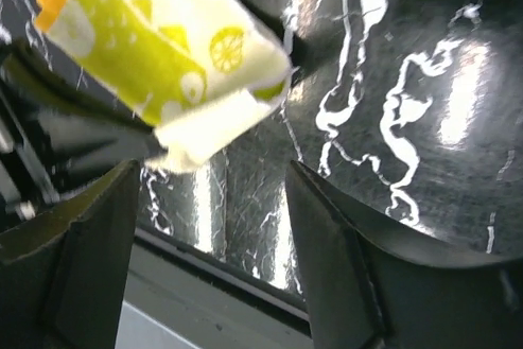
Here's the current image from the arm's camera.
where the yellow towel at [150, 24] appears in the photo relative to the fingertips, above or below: Above.
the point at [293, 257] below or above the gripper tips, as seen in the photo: Below.
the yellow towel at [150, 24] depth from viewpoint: 29 cm.
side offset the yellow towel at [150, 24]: 4 cm to the left.
